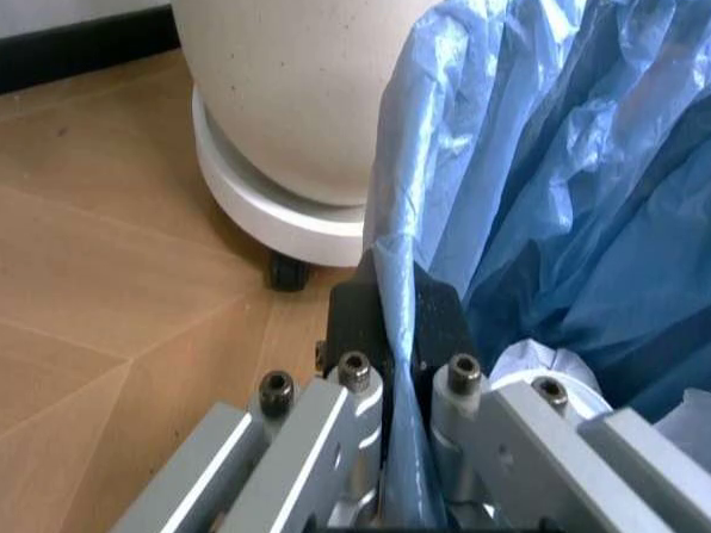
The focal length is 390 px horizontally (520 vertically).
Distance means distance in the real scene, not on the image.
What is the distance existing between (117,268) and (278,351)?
0.743 feet

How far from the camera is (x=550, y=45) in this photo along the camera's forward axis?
138mm

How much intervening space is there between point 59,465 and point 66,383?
0.07 metres

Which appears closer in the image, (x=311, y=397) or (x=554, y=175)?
(x=311, y=397)

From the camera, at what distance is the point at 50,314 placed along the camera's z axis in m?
0.46

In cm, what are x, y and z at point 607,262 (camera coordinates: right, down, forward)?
(14.1, -0.1, 21.6)

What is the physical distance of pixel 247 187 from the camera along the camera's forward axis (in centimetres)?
45.3

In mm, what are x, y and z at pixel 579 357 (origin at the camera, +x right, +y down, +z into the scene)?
(143, 43, 246)

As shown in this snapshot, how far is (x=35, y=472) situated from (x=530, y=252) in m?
0.48

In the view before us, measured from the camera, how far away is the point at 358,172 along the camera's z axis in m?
0.39

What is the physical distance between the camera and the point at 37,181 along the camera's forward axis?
0.54 meters

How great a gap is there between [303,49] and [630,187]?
23.5 centimetres

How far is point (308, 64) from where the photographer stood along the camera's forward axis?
31.5 cm

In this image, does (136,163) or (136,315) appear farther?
(136,163)

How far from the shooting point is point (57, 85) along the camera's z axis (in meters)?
0.63

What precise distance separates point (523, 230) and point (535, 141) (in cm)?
3.9

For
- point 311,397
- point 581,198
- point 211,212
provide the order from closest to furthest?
1. point 311,397
2. point 581,198
3. point 211,212

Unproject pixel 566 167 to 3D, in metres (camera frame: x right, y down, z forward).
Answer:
(0.100, -0.035, 0.184)

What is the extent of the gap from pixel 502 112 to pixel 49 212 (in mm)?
600

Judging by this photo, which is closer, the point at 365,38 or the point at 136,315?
the point at 365,38

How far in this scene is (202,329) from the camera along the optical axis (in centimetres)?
47.9

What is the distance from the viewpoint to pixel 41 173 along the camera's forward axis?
21.56 inches

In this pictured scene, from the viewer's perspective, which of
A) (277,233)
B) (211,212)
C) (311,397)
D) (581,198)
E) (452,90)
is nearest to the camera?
(311,397)
